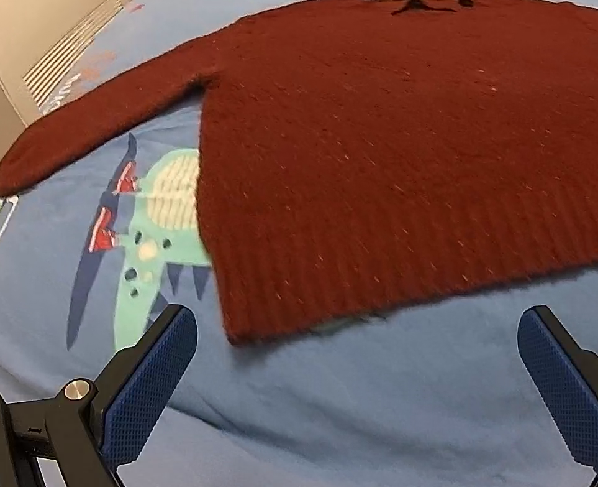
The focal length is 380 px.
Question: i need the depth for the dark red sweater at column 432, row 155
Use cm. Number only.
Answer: 28.0

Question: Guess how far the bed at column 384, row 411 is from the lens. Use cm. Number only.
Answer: 20.9

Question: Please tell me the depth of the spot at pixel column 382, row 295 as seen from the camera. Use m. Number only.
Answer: 0.238

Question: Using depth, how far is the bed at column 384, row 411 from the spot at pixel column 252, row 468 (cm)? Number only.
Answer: 8.8

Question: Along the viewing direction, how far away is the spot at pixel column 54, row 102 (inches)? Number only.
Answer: 21.0

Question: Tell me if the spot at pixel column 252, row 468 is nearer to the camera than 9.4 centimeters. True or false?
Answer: false

